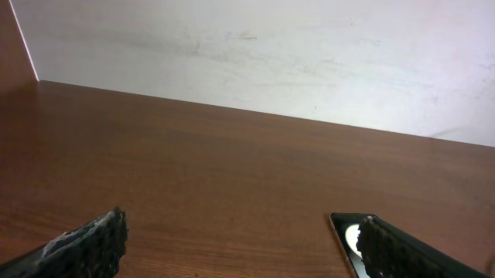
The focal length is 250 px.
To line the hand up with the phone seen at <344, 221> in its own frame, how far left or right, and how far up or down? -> To center the phone seen at <344, 221> on the tool axis, the gripper moves 130mm to the right and 173mm down.
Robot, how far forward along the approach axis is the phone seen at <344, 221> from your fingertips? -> Only counting the approach direction, the phone seen at <344, 221> is forward of the fingertip plane by 182mm.
